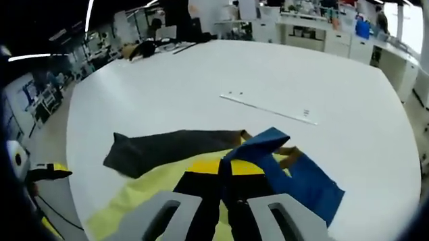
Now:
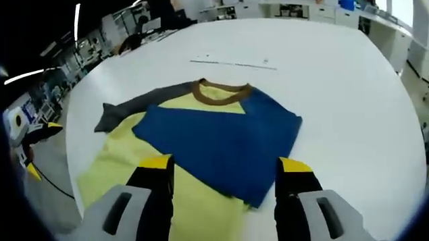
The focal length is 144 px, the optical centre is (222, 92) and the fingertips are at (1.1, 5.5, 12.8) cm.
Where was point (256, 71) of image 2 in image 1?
[295, 125]
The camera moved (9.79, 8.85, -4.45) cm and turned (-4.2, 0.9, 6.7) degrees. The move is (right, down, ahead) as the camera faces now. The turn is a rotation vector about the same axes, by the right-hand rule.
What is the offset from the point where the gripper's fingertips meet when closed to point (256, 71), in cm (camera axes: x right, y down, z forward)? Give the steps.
Same point in image 1: (295, 125)
Lens distortion: too large to triangulate
Depth ≈ 34.7 cm
Right of the camera ≈ 8.5 cm
Down from the camera ≈ -5.2 cm
Offset = (right, down, depth) − fingertips = (8.5, -5.2, 34.7) − (1.1, 5.5, 12.8) = (7.4, -10.7, 21.9) cm
Would the fingertips close on that exact spot? no
